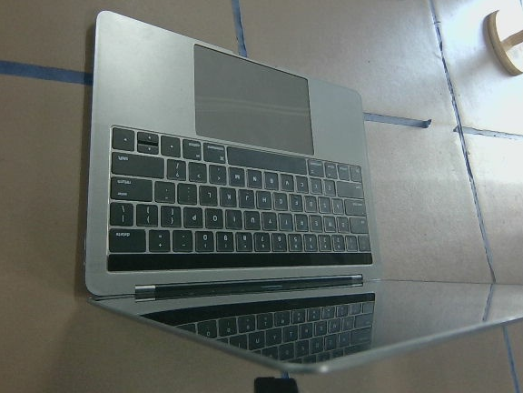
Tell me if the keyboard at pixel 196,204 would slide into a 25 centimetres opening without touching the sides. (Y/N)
Y.
